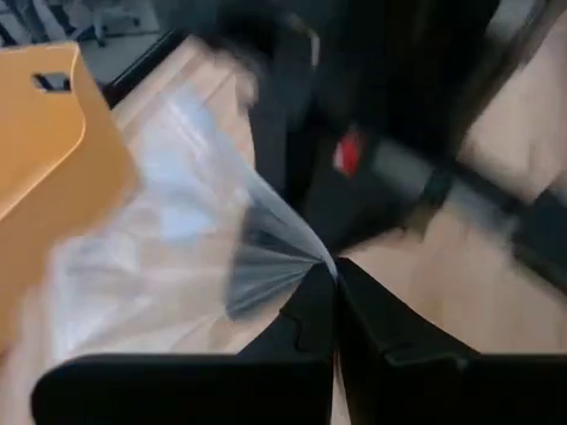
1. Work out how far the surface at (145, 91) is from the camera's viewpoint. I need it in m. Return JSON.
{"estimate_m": 0.52}
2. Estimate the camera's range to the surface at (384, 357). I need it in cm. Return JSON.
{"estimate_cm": 6}
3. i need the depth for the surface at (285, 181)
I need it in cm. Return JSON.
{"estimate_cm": 15}
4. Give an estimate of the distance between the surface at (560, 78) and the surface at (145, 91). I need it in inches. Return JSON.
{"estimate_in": 18}
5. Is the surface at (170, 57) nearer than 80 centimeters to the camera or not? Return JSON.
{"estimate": true}
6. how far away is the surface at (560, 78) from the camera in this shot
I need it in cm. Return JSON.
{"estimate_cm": 32}
